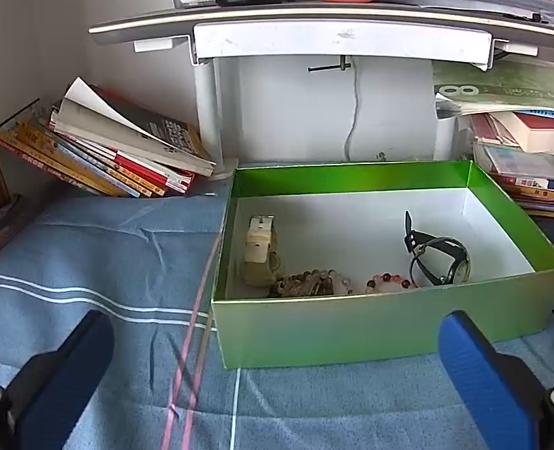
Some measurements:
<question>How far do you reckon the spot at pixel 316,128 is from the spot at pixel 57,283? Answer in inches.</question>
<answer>About 17.5 inches</answer>
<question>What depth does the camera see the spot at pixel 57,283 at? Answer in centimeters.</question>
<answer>About 37.4 centimeters</answer>
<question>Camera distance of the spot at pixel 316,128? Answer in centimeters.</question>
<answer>About 62.6 centimeters</answer>
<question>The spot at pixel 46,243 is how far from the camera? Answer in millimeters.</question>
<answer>About 438 millimeters</answer>
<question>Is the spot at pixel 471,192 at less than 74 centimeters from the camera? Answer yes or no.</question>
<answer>Yes</answer>
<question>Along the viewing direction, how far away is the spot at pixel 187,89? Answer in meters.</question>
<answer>About 0.594 meters</answer>
